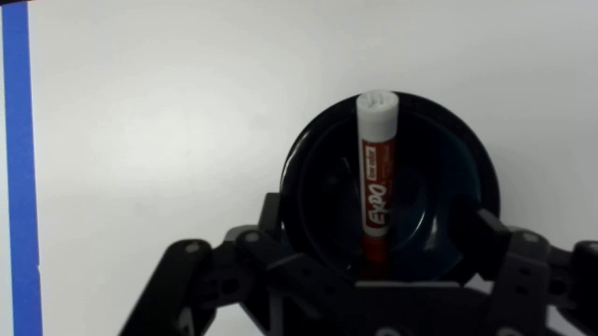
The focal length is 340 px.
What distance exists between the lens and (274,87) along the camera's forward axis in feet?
0.873

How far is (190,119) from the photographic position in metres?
0.270

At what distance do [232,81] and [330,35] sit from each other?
0.084m

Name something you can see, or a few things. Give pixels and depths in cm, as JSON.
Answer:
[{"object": "marker", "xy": [377, 186], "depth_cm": 17.2}]

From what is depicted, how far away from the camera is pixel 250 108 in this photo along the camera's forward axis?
0.874 feet

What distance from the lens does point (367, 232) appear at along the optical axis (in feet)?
0.652

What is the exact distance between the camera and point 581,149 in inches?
9.53

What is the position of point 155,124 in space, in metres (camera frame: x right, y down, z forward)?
(-0.115, -0.035, 0.272)

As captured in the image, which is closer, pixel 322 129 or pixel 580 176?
pixel 322 129

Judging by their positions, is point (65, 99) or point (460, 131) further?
point (65, 99)

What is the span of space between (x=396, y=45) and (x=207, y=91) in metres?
0.150

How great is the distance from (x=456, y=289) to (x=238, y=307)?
0.196m

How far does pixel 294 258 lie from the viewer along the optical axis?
0.098 meters

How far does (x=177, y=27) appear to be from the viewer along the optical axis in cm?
27.7

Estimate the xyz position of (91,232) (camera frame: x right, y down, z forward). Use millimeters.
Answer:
(-165, 50, 269)

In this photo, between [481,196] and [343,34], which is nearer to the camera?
[481,196]

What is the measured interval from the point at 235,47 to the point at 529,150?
232mm

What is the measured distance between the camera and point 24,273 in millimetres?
270
